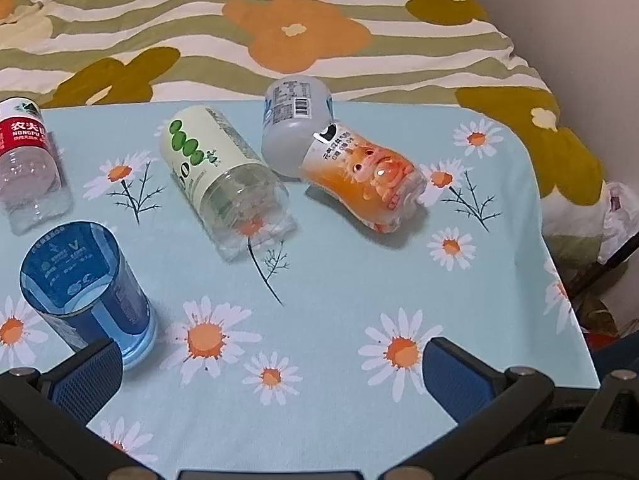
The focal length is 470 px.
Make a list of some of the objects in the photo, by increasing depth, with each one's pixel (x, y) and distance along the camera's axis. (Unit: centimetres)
- blue plastic cup: [77, 276]; 29.6 cm
- white plastic bottle: [238, 200]; 32.6 cm
- white plastic bottle: [301, 139]; 35.1 cm

